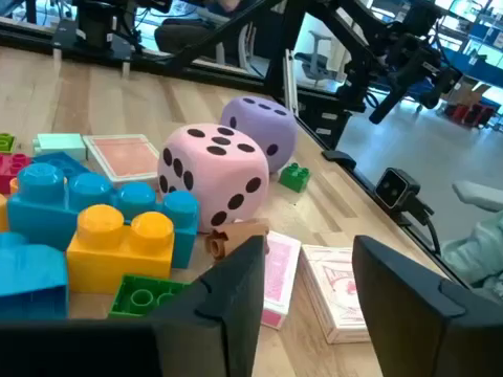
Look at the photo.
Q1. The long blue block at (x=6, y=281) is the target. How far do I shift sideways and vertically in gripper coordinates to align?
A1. Left: 15.8cm, down: 5.1cm

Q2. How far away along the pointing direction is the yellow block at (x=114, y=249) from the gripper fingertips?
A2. 9.3cm

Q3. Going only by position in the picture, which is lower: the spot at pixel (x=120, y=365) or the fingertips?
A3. The spot at pixel (x=120, y=365)

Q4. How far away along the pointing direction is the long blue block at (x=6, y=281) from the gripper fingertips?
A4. 5.5cm

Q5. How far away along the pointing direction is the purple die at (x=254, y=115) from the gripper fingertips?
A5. 31.7cm

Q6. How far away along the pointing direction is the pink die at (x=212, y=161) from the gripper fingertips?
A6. 17.4cm

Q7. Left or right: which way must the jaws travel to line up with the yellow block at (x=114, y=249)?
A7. Left

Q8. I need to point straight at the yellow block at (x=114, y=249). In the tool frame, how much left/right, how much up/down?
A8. Left: 11.8cm, down: 5.3cm

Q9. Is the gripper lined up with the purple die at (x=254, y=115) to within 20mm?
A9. Nope

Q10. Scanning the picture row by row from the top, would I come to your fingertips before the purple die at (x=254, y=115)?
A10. Nope

